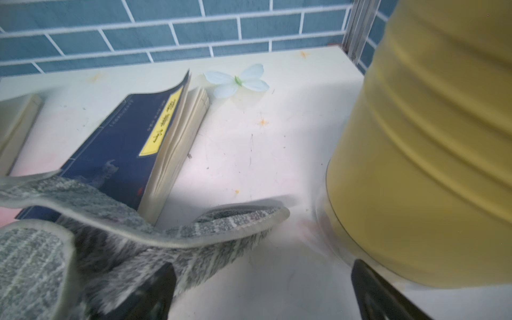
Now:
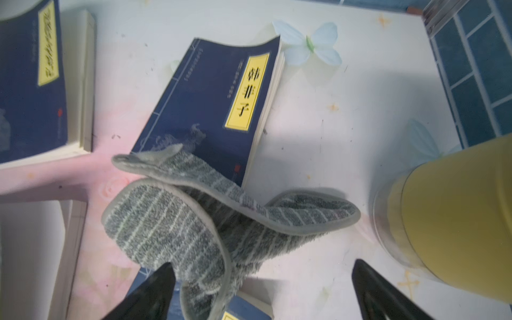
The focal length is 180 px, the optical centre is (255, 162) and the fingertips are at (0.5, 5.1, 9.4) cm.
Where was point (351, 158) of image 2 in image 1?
[286, 163]
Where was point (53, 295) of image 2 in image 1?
out of view
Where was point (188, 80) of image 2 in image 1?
[113, 125]
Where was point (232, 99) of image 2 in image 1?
[150, 130]
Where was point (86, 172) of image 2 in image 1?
out of view
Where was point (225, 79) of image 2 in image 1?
[148, 116]
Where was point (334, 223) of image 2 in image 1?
[245, 228]
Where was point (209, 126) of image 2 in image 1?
[124, 159]
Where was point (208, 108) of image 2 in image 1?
[126, 144]
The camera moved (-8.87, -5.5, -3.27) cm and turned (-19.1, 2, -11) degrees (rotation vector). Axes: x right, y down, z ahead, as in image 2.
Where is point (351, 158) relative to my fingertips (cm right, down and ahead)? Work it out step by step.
In image 1: (286, 163)
Lens distortion: small
With the camera's turn undone = (286, 163) rotated by (19.1, -2, 11) degrees = (286, 107)
Disparity in x = 286 - 351 = -65 px
Pixels from centre = 286 - 255 = 31 px
Depth = (focal length * move right - pixels from centre * move ahead) / disparity = (180 * (-8.87) - 31 * (-3.27)) / (-65) = (-1596.6 - (-101.37)) / (-65) = -1495.23 / (-65) = 23.0 cm
Right of the camera = (x - centre x) * depth / focal length = (351 - 255) * 23.0 / 180 = 12.3 cm
Down from the camera = (y - centre y) * depth / focal length = (158 - 162) * 23.0 / 180 = -0.5 cm
From the fingertips = (right, down, depth) - fingertips = (12.3, -0.5, 23.0) - (0.5, 5.1, 9.4) = (11.8, -5.6, 13.6) cm
Between the fingers? no
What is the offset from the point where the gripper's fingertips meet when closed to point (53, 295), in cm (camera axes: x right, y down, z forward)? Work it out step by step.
In image 1: out of view, so can't triangulate
Depth by eye: about 15.2 cm
Right of the camera: about -17.2 cm
Down from the camera: about 10.5 cm
From the fingertips = (right, down, depth) - fingertips = (-17.2, 10.5, 15.2) - (0.5, 5.1, 9.4) = (-17.7, 5.4, 5.8) cm
Between the fingers? no
